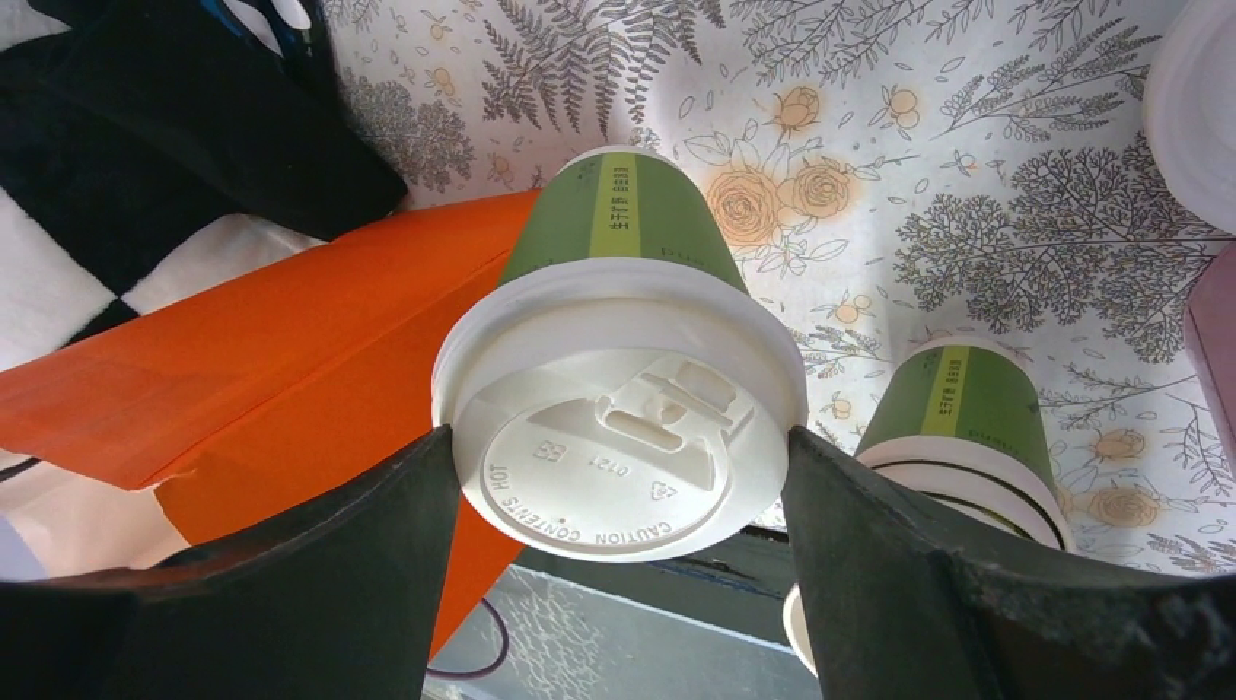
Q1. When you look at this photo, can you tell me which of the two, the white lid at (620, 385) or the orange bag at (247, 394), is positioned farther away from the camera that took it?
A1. I think the orange bag.

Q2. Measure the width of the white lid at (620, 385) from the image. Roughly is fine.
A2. 8 cm wide.

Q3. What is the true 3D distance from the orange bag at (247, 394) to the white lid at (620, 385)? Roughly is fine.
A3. It's about 14 cm.

